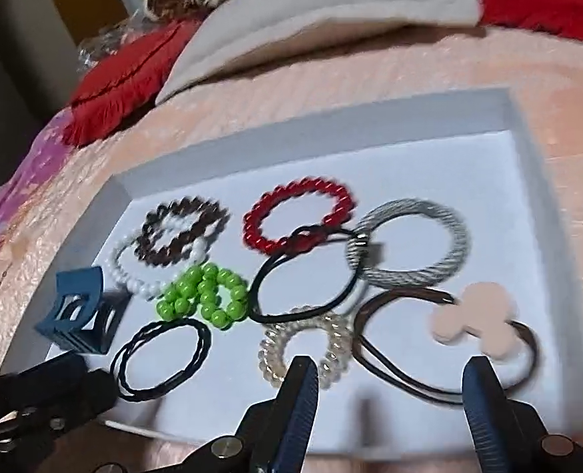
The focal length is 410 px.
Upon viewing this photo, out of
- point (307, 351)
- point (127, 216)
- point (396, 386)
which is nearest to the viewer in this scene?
point (396, 386)

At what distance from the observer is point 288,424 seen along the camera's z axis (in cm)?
8.7

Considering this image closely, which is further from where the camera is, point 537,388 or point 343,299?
point 343,299

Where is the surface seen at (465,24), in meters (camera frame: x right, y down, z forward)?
(0.155, -0.210, 0.334)

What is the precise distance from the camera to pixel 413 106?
0.254m

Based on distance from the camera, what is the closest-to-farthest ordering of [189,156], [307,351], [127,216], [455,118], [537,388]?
[537,388] < [307,351] < [455,118] < [189,156] < [127,216]

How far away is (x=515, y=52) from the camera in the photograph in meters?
0.311

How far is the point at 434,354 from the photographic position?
15.5cm

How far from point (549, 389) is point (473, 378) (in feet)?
0.184

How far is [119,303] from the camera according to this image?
0.881 ft

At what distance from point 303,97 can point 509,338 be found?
309 mm

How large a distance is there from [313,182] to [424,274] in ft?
0.351

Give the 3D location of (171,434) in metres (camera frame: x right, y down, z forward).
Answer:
(-0.063, 0.093, 0.179)

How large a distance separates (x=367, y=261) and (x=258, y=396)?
8.4cm

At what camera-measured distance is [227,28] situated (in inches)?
18.74

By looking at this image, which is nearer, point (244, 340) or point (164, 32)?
point (244, 340)

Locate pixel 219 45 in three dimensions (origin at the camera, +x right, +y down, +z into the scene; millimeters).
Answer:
(-101, -242, 483)

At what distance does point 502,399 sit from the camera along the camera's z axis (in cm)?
8.4

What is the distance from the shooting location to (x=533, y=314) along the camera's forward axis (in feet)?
0.477

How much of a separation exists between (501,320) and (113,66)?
705 millimetres

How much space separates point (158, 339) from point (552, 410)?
20.4 cm

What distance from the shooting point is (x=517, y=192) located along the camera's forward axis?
19.6cm

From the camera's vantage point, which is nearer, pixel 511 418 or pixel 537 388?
pixel 511 418
